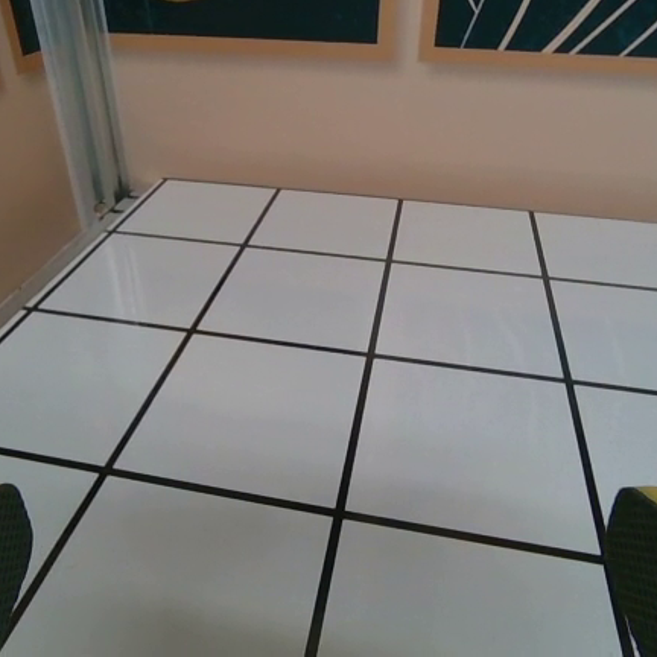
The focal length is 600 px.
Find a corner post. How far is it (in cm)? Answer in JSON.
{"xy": [87, 64], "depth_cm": 47.5}
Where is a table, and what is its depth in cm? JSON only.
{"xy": [464, 323], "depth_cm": 34.1}
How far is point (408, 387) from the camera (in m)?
0.297
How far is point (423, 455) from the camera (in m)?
0.260
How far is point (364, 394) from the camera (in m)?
0.291
